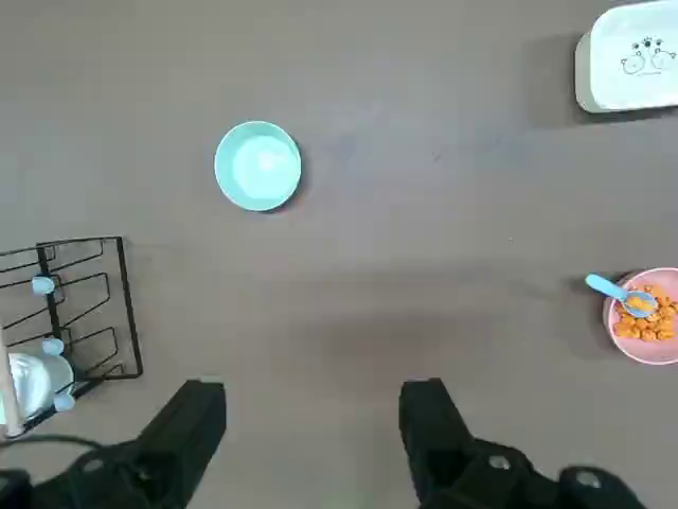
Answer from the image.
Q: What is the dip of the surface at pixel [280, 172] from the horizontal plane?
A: 3 degrees
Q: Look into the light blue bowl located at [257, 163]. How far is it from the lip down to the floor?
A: 0.036 meters
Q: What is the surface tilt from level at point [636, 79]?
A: 3 degrees
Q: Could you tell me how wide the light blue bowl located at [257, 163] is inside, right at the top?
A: 0.111 meters
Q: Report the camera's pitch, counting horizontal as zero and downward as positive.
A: 81 degrees
